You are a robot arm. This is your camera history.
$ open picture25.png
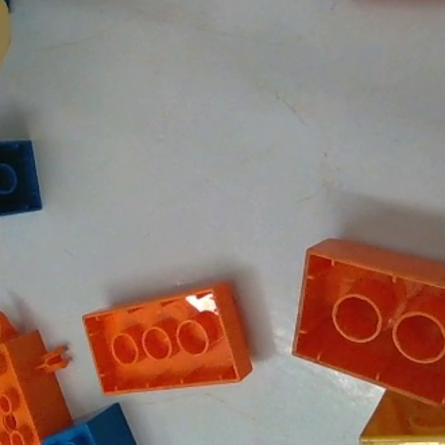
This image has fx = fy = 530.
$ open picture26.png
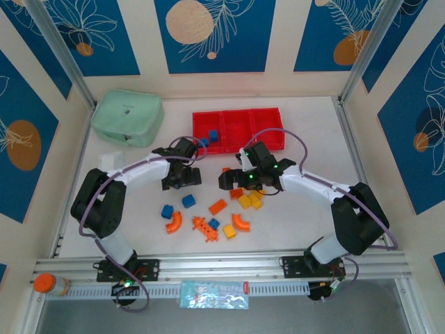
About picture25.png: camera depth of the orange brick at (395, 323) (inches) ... 5.3
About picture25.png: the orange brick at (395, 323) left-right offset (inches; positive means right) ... 2.0
